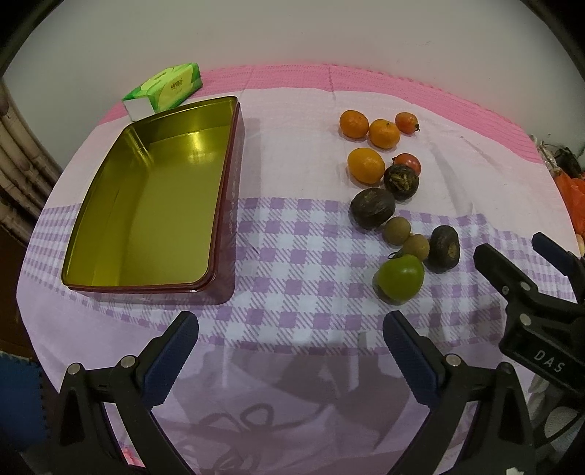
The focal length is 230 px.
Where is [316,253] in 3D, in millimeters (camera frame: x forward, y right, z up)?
(186, 21, -4)

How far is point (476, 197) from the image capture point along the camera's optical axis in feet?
0.691

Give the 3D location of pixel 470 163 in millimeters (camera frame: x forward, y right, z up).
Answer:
(236, 264, 125)

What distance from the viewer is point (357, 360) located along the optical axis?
148mm

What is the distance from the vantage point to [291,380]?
0.144 meters

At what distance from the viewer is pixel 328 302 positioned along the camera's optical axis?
168 millimetres

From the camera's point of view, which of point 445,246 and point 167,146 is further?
point 167,146

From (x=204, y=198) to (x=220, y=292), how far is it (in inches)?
4.26

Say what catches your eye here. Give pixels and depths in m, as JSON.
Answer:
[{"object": "green tissue pack", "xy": [165, 90], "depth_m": 0.265}, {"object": "green fruit", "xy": [399, 278], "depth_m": 0.146}, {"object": "empty gold-lined maroon tin", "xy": [154, 205], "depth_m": 0.213}]

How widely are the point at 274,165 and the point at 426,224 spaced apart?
0.171 metres

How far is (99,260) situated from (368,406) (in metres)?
0.298

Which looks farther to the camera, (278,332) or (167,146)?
(167,146)

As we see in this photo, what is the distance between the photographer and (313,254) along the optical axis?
0.185m

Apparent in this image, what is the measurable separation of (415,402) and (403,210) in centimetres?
17.9

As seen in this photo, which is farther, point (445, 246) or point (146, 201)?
point (146, 201)

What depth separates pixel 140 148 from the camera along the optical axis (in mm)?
257

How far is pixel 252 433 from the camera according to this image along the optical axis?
0.126m

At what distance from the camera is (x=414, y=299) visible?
165 mm
